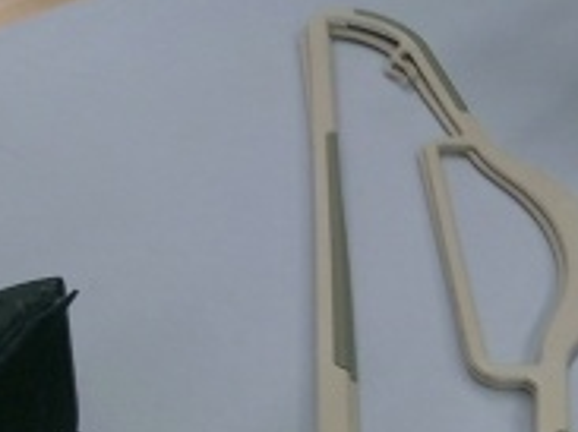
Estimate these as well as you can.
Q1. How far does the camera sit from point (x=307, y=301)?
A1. 28.1 centimetres

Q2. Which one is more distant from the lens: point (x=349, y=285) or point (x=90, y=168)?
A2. point (x=90, y=168)

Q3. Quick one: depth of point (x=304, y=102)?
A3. 39.6 centimetres

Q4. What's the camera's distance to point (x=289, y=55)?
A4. 43.7 centimetres

